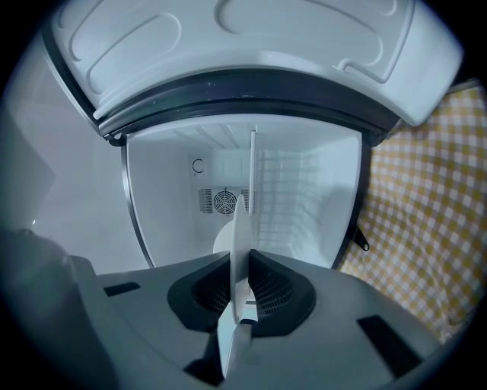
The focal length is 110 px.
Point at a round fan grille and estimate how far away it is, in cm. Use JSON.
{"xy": [225, 201], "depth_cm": 37.8}
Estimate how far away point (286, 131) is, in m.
0.162
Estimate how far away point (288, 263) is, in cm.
7.2
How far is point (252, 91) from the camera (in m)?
0.084
